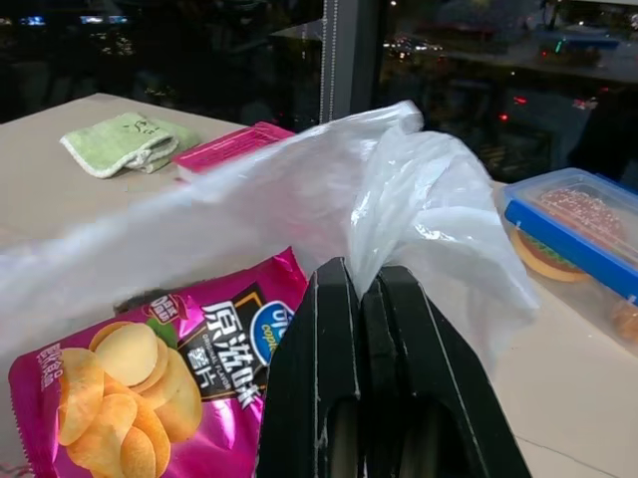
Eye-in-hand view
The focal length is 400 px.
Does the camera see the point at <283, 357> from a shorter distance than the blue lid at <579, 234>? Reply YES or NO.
YES.
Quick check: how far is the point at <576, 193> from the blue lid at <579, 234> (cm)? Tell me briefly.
About 8 cm.
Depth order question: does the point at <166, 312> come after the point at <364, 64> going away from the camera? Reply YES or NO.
NO.
